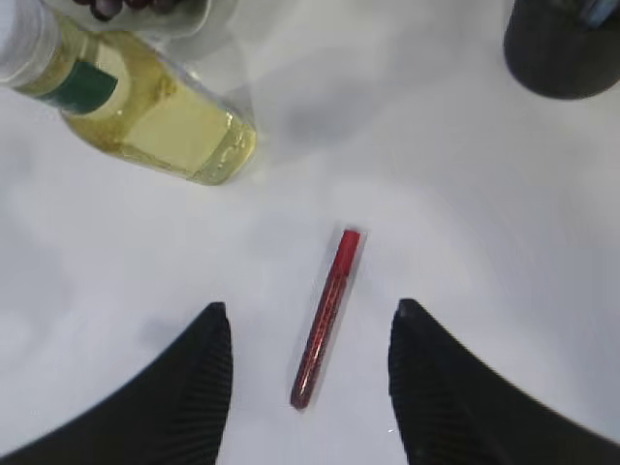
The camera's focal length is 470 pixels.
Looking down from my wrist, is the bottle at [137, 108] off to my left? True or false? True.
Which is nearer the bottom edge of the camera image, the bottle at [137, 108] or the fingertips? The fingertips.
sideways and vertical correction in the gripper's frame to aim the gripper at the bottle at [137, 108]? Left: 0.085 m / up: 0.021 m.
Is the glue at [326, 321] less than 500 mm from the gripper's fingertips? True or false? True.
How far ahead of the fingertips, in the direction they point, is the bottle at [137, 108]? Approximately 0.151 m.
